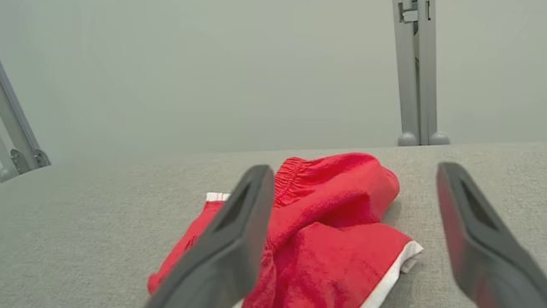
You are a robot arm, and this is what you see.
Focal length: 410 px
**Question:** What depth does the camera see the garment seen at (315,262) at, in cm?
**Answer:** Around 25.0 cm

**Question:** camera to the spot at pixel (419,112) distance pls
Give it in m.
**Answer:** Around 0.814 m

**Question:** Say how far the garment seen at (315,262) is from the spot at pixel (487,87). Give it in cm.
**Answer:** Around 64.9 cm

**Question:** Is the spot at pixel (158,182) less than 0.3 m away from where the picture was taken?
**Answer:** No

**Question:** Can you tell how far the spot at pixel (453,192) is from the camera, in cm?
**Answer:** Around 9.1 cm

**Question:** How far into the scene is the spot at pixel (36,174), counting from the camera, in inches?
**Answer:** Around 27.1 in

